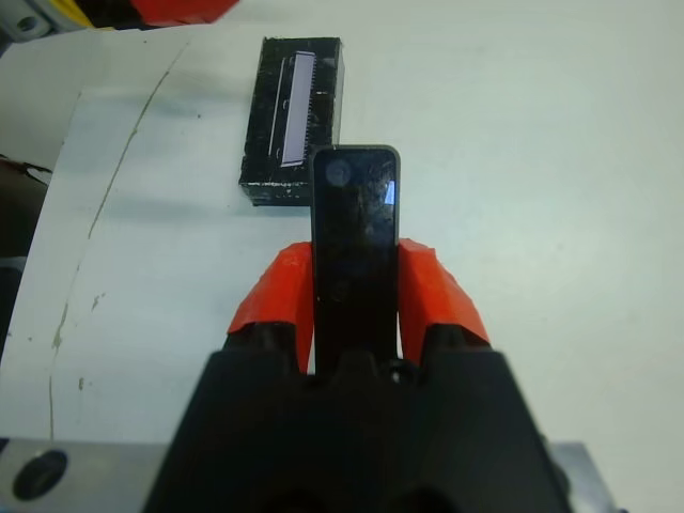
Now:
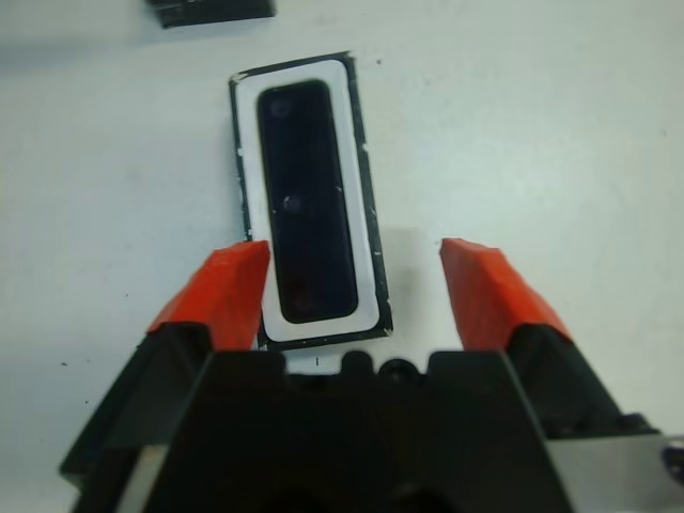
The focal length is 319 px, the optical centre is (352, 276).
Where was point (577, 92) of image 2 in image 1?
[558, 280]
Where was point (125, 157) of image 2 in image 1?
[214, 295]
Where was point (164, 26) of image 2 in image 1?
[254, 205]
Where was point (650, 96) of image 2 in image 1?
[618, 287]
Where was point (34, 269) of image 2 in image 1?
[128, 373]
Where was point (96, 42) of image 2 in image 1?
[204, 206]
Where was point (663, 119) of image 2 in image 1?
[629, 305]
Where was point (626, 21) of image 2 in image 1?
[600, 226]
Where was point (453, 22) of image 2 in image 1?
[464, 221]
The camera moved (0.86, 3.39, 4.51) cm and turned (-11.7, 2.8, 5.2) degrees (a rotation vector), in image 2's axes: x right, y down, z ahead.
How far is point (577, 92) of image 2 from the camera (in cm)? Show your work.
In image 1: (558, 280)
Lens distortion: small
Corrected for the turn = (558, 280) rotated by (11.7, -2.8, -5.2) degrees = (538, 197)
Disparity in y = 197 − 92 = 105 px
Pixels from centre = 197 − 276 = -79 px
Depth = (focal length × move down − pixels from centre × move ahead) / disparity = (319 × 3.39 − (-79) × 4.51) / 105 = (1081.41 − (-356.29)) / 105 = 1437.7 / 105 = 13.7 cm
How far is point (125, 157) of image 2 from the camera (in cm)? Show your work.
In image 1: (214, 295)
Lens distortion: small
Corrected for the turn = (214, 295) rotated by (11.7, -2.8, -5.2) degrees = (194, 243)
Disparity in y = 243 − 157 = 86 px
Pixels from centre = 243 − 276 = -33 px
Depth = (focal length × move down − pixels from centre × move ahead) / disparity = (319 × 3.39 − (-33) × 4.51) / 86 = (1081.41 − (-148.83)) / 86 = 1230.24 / 86 = 14.3 cm
